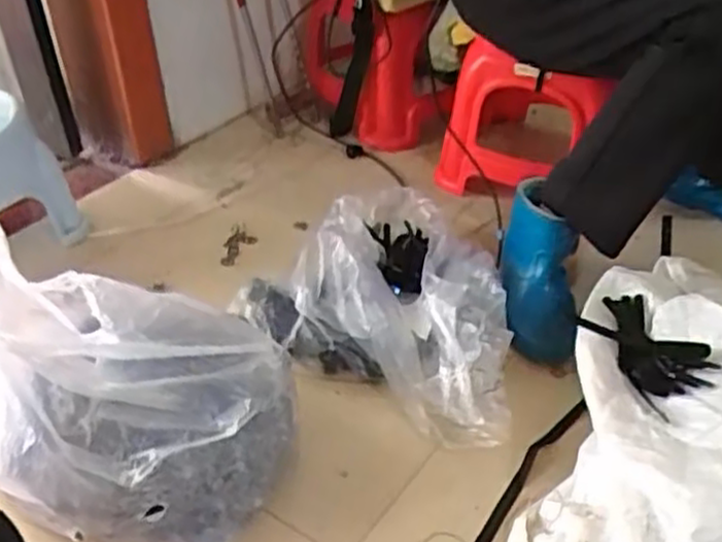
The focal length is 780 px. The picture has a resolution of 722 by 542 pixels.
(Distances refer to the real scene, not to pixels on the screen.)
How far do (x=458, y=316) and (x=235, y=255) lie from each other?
1.321 ft

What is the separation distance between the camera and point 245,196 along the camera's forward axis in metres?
1.376

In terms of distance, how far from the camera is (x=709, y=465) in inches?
24.93

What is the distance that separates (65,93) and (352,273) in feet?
2.252

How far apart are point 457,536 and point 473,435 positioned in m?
0.122

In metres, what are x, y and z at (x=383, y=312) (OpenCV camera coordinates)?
(0.028, 0.051, 0.954)

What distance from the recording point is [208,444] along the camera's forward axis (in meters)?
0.766

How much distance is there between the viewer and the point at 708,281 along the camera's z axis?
0.933m

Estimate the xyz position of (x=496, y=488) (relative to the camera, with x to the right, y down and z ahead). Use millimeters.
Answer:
(145, 233, 821)

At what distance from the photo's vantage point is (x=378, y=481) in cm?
86.6

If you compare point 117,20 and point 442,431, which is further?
point 117,20

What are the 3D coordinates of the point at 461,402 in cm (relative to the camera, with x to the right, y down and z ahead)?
(11.0, 14.4, 84.4)

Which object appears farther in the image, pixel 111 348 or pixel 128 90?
pixel 128 90

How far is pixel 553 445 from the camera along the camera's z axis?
2.850 ft

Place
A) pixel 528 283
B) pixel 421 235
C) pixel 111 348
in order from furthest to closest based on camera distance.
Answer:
pixel 421 235
pixel 528 283
pixel 111 348

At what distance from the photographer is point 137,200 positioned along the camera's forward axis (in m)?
1.337

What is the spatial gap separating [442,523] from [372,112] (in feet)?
2.631

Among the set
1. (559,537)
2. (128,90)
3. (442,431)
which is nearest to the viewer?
(559,537)

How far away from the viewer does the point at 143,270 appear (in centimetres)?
120.8

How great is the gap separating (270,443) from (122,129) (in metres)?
0.780

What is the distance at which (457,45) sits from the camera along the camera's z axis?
1265 millimetres

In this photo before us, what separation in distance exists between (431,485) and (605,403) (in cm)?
23.1

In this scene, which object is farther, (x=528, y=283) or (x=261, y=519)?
(x=528, y=283)
